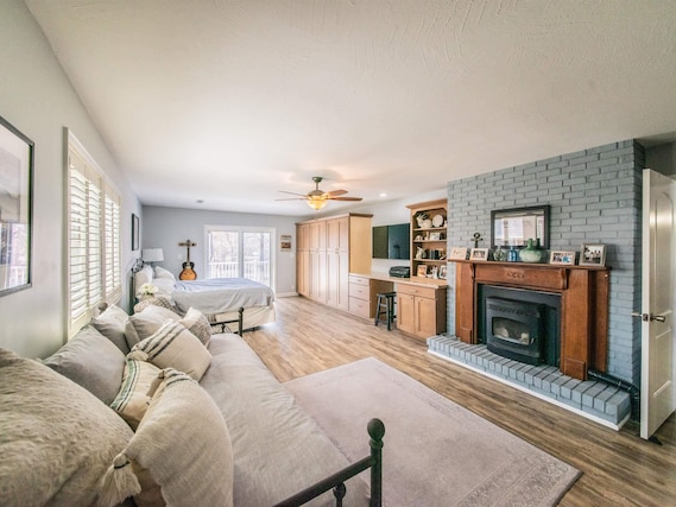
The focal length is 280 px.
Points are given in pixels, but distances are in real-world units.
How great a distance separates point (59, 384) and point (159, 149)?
2.52 m

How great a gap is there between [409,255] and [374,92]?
3.76 m

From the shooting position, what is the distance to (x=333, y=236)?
6376 millimetres

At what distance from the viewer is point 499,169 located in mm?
3504

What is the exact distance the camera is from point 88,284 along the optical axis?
197 centimetres

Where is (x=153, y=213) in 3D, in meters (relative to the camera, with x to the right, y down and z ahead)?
(-4.41, -0.96, 6.41)

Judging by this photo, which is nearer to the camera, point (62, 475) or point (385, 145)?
point (62, 475)

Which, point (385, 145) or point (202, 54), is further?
point (385, 145)

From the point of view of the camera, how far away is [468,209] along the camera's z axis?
3869mm

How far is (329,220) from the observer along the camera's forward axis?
21.2ft

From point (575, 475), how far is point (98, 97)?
13.0ft

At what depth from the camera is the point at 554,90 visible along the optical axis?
1.76m

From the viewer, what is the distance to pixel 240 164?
316 centimetres

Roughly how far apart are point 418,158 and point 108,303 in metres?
3.45

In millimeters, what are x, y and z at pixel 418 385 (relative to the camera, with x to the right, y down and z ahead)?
(827, 1369, 2929)

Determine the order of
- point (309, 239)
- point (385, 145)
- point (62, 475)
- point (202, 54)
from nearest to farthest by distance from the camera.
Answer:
point (62, 475), point (202, 54), point (385, 145), point (309, 239)

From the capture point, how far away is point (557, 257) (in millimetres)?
3009

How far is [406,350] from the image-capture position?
12.8ft

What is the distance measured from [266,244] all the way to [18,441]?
7.49 metres

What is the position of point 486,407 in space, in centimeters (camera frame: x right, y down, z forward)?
(133, 140, 258)

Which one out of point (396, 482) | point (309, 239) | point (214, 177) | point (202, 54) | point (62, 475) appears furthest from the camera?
point (309, 239)

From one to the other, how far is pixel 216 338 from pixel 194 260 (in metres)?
4.85

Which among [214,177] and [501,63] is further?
[214,177]
